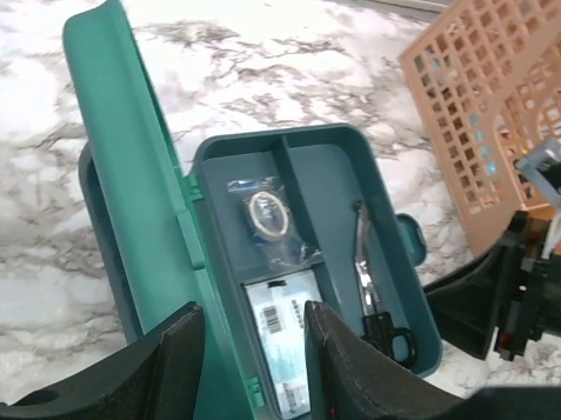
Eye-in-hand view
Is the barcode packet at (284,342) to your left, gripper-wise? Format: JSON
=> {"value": false}
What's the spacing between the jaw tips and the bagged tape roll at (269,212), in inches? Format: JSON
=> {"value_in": 8.2}
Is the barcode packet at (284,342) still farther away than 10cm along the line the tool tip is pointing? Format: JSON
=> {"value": false}
